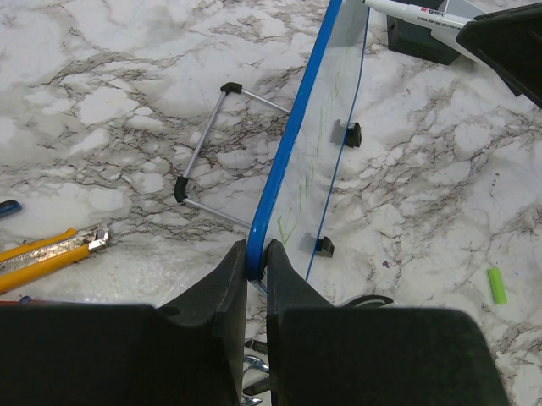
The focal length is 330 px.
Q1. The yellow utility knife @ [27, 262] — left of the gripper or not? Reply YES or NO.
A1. YES

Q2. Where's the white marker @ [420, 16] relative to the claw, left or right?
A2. Right

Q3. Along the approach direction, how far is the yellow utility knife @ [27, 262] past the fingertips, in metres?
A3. 0.061 metres

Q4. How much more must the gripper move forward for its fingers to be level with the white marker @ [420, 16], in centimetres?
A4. 14.9 centimetres

